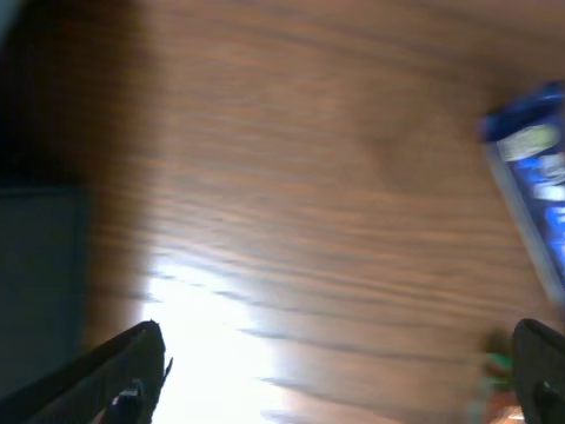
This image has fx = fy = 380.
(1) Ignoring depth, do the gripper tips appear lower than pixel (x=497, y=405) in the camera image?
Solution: no
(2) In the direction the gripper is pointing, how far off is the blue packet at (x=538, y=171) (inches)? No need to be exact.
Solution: 3
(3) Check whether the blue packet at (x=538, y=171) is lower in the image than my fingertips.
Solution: no
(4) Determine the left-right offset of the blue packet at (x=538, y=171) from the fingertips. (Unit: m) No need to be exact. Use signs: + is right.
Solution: +0.09
